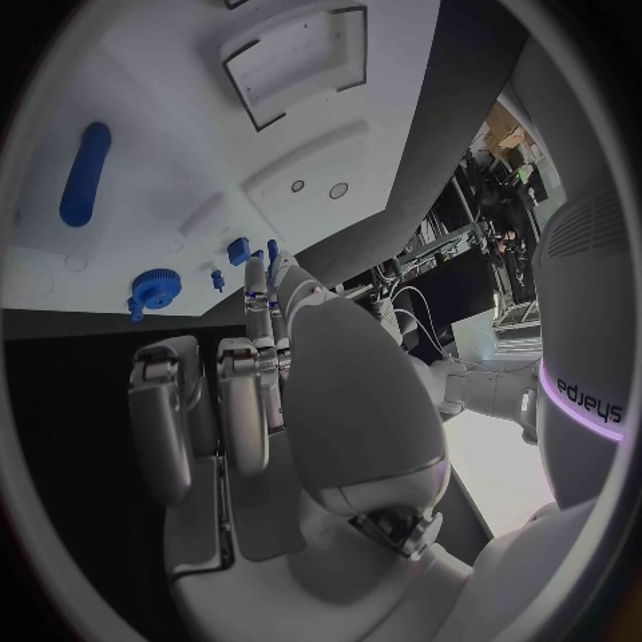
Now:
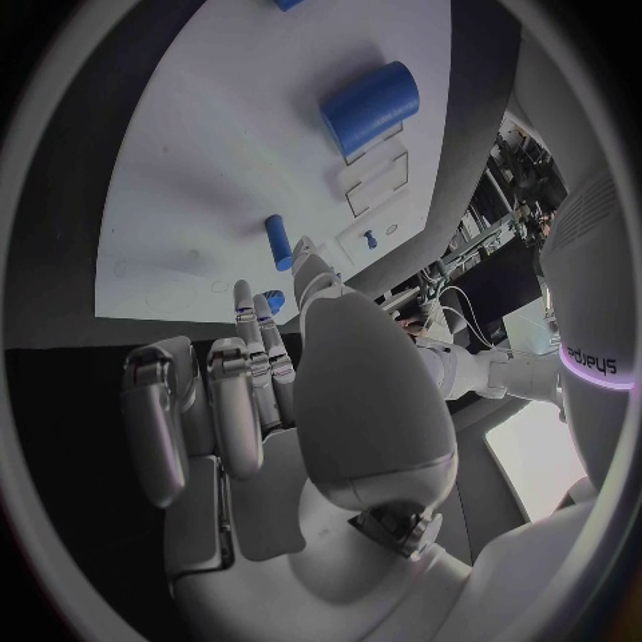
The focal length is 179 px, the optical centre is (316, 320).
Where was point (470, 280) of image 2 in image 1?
[423, 283]
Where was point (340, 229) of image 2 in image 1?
[248, 170]
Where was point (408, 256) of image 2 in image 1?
[362, 244]
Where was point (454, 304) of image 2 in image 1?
[406, 305]
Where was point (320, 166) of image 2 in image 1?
[186, 27]
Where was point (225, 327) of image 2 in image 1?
[115, 317]
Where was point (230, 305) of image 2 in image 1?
[103, 289]
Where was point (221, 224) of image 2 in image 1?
out of view
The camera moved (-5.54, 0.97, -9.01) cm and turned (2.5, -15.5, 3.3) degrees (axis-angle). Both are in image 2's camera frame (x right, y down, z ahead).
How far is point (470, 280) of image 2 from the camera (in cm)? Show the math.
Match in image 1: (423, 283)
Lens distortion: too large to triangulate
Depth ~ 103.7 cm
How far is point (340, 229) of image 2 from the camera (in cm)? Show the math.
Match in image 1: (248, 170)
Lens distortion: too large to triangulate
Depth ~ 21.7 cm
